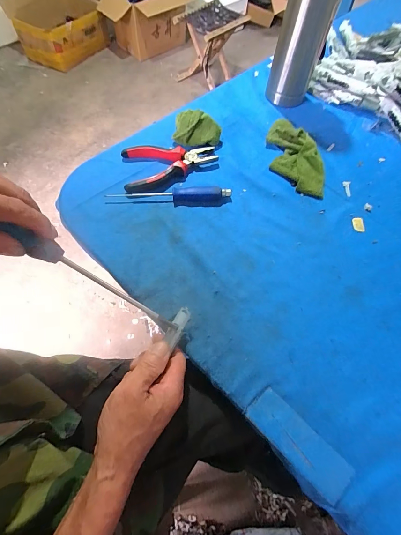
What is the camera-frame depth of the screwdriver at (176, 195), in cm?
43.0
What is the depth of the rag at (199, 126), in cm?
47.7
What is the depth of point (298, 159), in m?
0.465
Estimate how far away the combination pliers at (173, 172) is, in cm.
44.8
